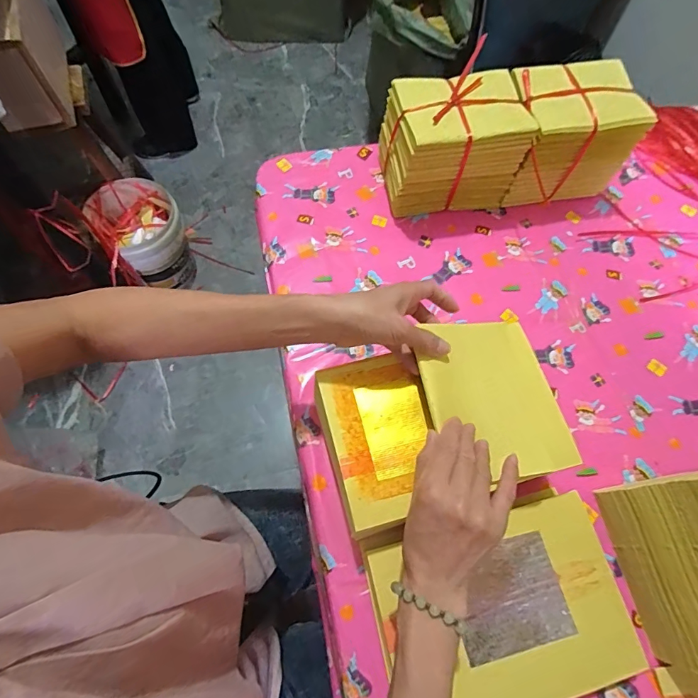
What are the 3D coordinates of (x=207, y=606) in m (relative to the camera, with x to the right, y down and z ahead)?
(-0.103, 0.187, 0.307)

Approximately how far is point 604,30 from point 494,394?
3.858 feet

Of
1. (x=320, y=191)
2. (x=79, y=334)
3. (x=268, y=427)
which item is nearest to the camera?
(x=79, y=334)

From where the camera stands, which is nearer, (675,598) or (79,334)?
(79,334)

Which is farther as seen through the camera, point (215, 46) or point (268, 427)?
point (215, 46)

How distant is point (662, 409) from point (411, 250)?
0.378m

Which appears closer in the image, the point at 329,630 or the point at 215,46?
the point at 329,630

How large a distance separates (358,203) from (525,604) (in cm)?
52.9

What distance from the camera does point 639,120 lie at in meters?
0.529

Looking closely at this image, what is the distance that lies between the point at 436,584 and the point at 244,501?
37.4 cm

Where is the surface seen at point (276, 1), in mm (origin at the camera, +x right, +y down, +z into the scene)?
(-289, -1378, 1678)

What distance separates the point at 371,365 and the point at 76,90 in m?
1.170

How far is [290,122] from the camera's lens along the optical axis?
5.339 ft

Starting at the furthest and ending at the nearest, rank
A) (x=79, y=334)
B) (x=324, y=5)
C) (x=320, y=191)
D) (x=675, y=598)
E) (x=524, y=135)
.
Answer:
(x=324, y=5) > (x=320, y=191) > (x=524, y=135) > (x=675, y=598) > (x=79, y=334)

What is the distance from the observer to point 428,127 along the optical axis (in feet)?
1.662

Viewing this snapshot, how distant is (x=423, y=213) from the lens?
61.4 cm

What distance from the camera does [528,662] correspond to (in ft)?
1.256

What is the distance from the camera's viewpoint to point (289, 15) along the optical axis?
1711mm

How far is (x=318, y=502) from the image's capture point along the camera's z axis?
0.463m

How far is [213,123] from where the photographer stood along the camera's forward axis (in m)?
1.659

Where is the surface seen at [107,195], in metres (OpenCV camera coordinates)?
(-0.690, -0.439, 1.208)

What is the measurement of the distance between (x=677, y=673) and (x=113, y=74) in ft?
6.329

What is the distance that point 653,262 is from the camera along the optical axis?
0.613 m
